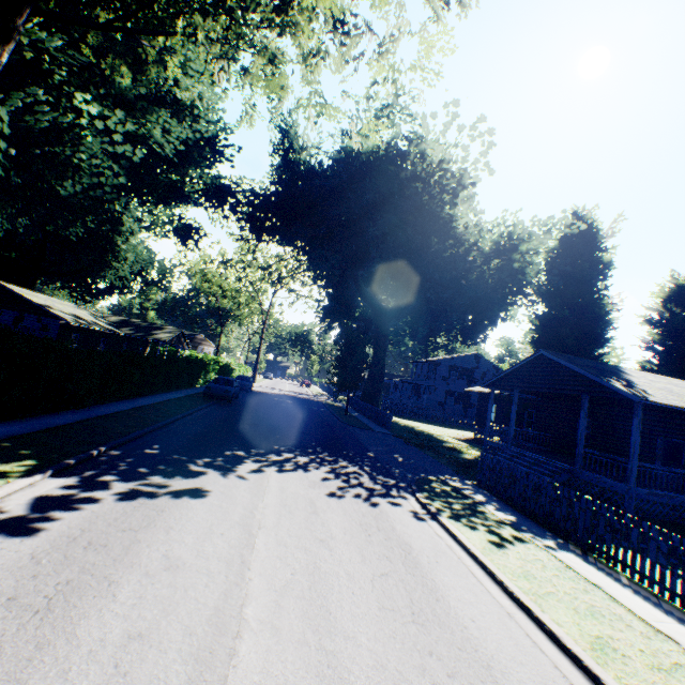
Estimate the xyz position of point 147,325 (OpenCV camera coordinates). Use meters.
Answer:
(-25.11, -2.13, 44.03)

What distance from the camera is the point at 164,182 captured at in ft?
95.0

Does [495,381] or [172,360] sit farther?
[172,360]

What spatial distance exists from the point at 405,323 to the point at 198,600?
40852mm

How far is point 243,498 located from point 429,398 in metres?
42.7

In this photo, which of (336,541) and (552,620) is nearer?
(552,620)

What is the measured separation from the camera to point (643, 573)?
23.3 ft

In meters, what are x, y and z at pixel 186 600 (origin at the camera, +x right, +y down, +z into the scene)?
(-1.94, 3.21, 4.26)

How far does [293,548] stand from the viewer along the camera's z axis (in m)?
6.01

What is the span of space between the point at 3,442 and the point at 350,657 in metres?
9.28

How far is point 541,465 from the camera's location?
16984 millimetres

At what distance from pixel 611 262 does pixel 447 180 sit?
1434 cm

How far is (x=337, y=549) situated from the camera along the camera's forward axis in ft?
20.6

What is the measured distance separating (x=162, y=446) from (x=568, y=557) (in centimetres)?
1121

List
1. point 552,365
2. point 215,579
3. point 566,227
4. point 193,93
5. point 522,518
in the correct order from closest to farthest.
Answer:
1. point 215,579
2. point 193,93
3. point 522,518
4. point 552,365
5. point 566,227

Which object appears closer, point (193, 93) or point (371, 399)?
point (193, 93)

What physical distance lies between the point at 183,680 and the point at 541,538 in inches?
336

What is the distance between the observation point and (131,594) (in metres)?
4.19

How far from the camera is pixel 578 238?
92.1 feet

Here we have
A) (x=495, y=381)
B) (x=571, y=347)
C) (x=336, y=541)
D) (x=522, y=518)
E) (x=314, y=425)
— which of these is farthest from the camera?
(x=571, y=347)

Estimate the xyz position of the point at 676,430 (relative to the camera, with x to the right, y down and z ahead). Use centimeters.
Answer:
(1611, 425, 1650)

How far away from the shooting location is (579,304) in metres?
26.5

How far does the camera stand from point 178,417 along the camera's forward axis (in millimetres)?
15109
